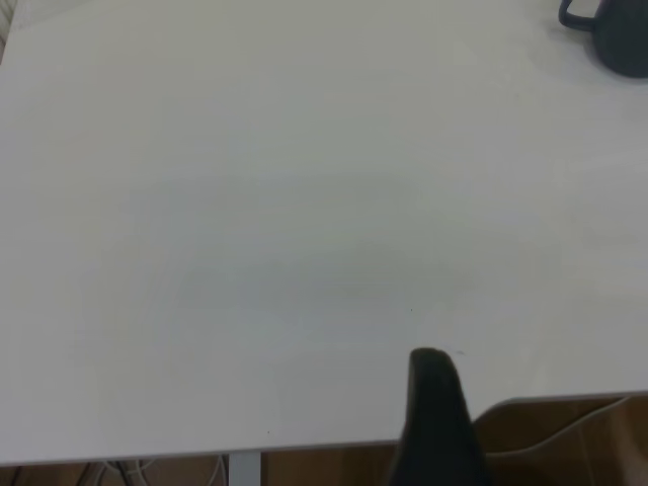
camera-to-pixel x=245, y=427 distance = 0.466 metres.
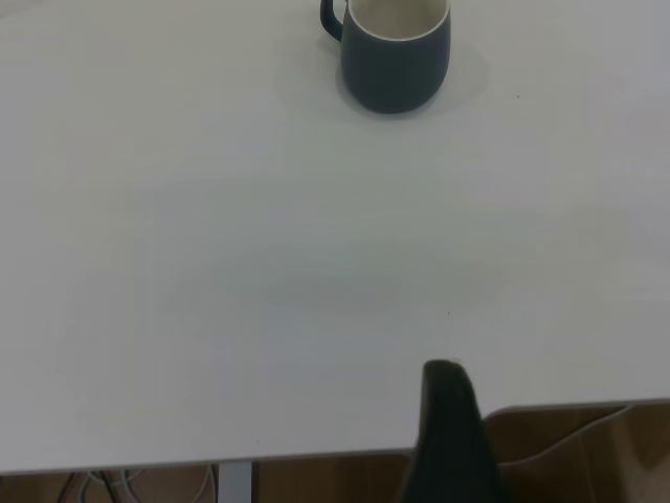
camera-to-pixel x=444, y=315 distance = 0.493 metres.
